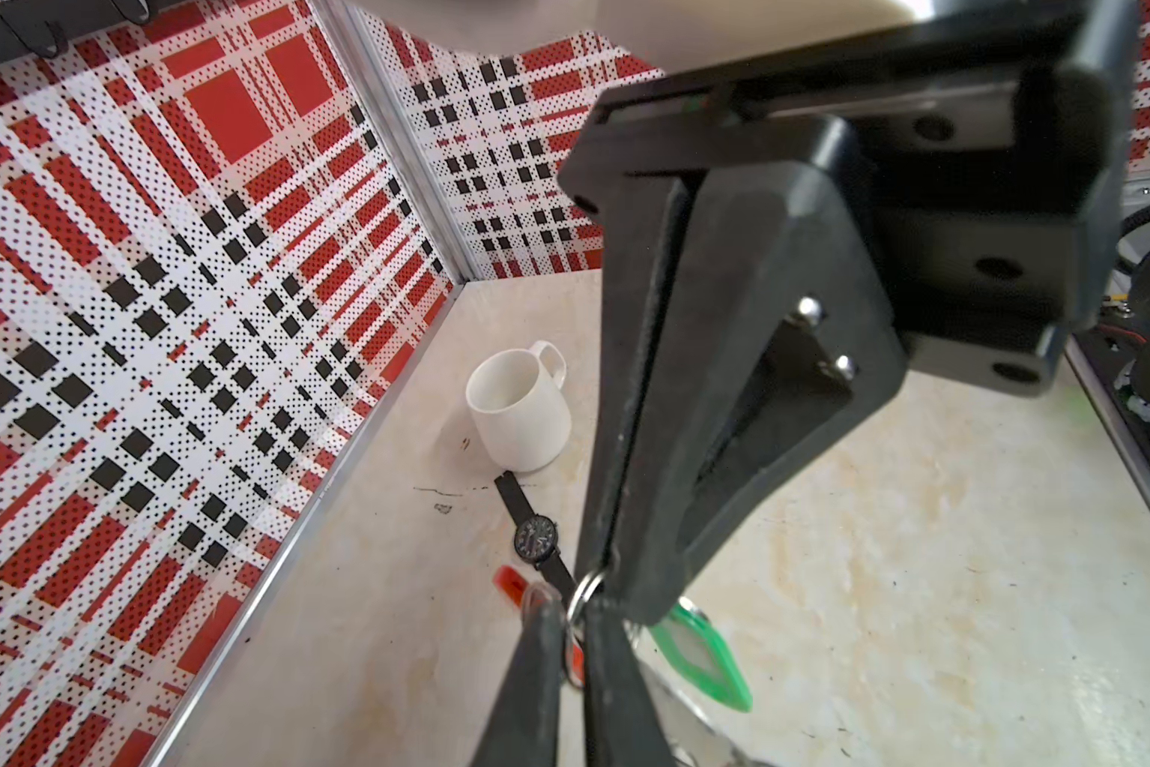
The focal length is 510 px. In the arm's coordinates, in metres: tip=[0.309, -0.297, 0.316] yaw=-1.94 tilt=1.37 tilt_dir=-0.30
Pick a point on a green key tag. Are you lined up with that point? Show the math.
Green key tag: at (688, 639)
Spot straight below the gripper: below the image
Offset right in the image ~ 0.019 m
Offset up in the image ~ 0.013 m
Image right, in the arm's axes = (cos(yaw), sin(yaw)) = (cos(-1.94), sin(-1.94)) = (-0.361, -0.933)
Image up, in the arm's axes = (-sin(yaw), cos(yaw)) = (0.933, -0.361)
Move = offset right * image right + offset up * image up = 0.019 * (-0.361, -0.933) + 0.013 * (0.933, -0.361) = (0.005, -0.022) m
New position = tip + move = (0.309, -0.297) + (0.005, -0.022) = (0.314, -0.319) m
Distance to move = sqrt(0.005**2 + (-0.022)**2) = 0.023 m
Lined up (within 0.02 m)? 0.023 >= 0.02, so no
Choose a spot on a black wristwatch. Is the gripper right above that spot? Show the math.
Black wristwatch: at (533, 540)
Spot straight below the gripper: below the image
Offset right in the image ~ -0.125 m
Offset up in the image ~ 0.210 m
Image right, in the arm's axes = (cos(yaw), sin(yaw)) = (cos(-1.94), sin(-1.94)) = (-0.361, -0.933)
Image up, in the arm's axes = (-sin(yaw), cos(yaw)) = (0.933, -0.361)
Move = offset right * image right + offset up * image up = -0.125 * (-0.361, -0.933) + 0.210 * (0.933, -0.361) = (0.241, 0.041) m
New position = tip + move = (0.309, -0.297) + (0.241, 0.041) = (0.550, -0.256) m
Distance to move = sqrt(0.241**2 + 0.041**2) = 0.244 m
Lined up (within 0.02 m)? 0.244 >= 0.02, so no
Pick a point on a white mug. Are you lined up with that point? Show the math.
White mug: at (533, 443)
Spot straight below the gripper: below the image
Offset right in the image ~ -0.117 m
Offset up in the image ~ 0.287 m
Image right, in the arm's axes = (cos(yaw), sin(yaw)) = (cos(-1.94), sin(-1.94)) = (-0.361, -0.933)
Image up, in the arm's axes = (-sin(yaw), cos(yaw)) = (0.933, -0.361)
Move = offset right * image right + offset up * image up = -0.117 * (-0.361, -0.933) + 0.287 * (0.933, -0.361) = (0.310, 0.006) m
New position = tip + move = (0.309, -0.297) + (0.310, 0.006) = (0.619, -0.291) m
Distance to move = sqrt(0.310**2 + 0.006**2) = 0.310 m
Lined up (within 0.02 m)? 0.310 >= 0.02, so no
